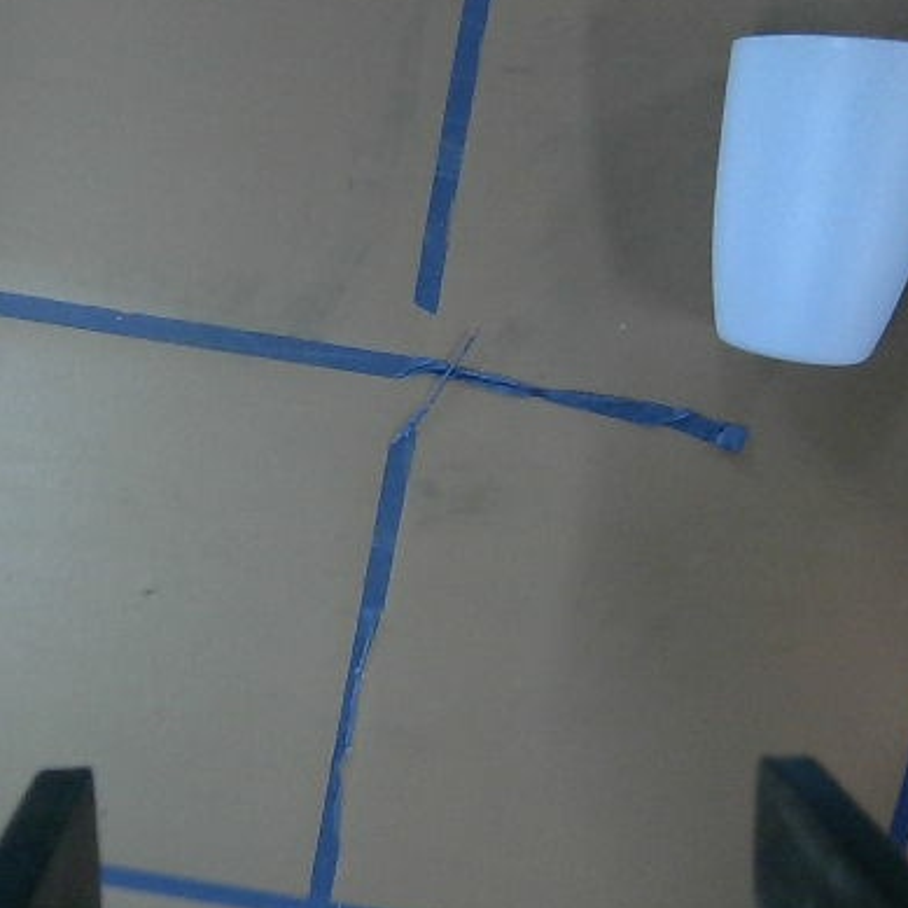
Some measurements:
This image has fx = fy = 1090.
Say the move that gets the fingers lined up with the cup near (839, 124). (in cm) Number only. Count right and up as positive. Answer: [15.3, 12.4]
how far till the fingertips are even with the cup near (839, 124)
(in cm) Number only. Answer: 21.4
